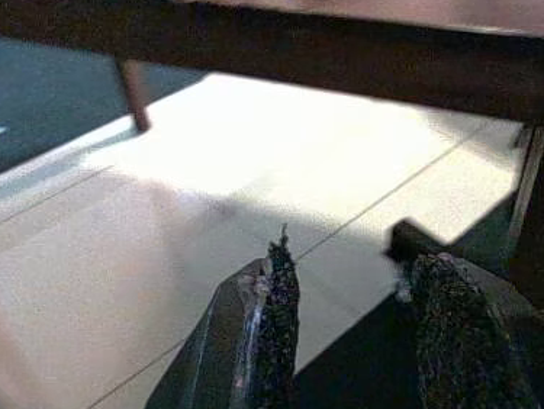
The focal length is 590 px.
The spot at (399, 186) is how far from the camera? Reply in plain English.
Answer:
It's roughly 120.6 cm from the lens.
How far from the camera would you say the spot at (499, 87) is? Reply in plain English.
Answer:
About 37.0 cm from the camera.
Say the depth of the spot at (187, 350). Reply in plain English.
Answer:
That's 8.1 cm.
How far off is the spot at (360, 226) from the spot at (499, 87)? Reply in plain English.
Answer:
Around 77.7 cm.
Depth to the spot at (360, 226), please. Reply in plain English.
Answer:
113.7 cm or so.
What distance separates the spot at (25, 392) from the spot at (425, 7)? Reply in plain English.
Answer:
roughly 88.5 cm
I need to know which is nearer the camera, the spot at (25, 392) or the spot at (425, 7). Reply in plain English.
Answer:
The spot at (425, 7) is the nearer one.
Give the depth of the spot at (115, 389) relative to the camera. Reply in plain English.
Answer:
About 95.0 cm.
